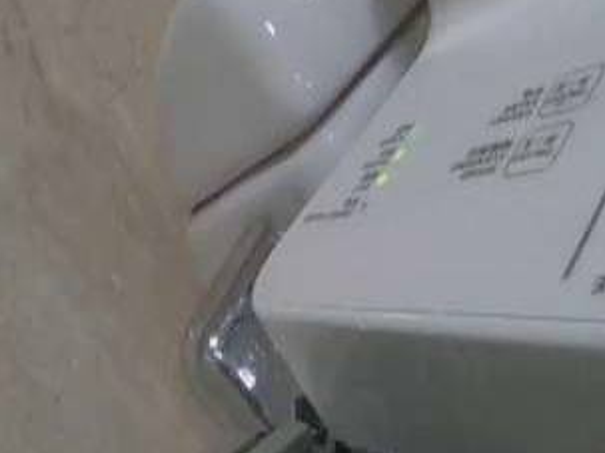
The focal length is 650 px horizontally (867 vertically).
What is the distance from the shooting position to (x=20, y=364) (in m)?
0.470

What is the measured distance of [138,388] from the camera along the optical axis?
0.492 m

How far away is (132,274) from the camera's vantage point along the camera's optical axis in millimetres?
509

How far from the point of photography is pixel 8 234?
18.91 inches

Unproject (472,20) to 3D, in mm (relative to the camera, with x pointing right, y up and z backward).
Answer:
(50, 46, -190)

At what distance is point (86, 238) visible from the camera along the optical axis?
50.2 centimetres

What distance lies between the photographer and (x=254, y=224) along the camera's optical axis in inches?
10.61

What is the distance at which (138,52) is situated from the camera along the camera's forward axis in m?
0.542

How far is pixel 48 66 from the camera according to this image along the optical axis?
20.10 inches

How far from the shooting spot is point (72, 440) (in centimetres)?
47.3
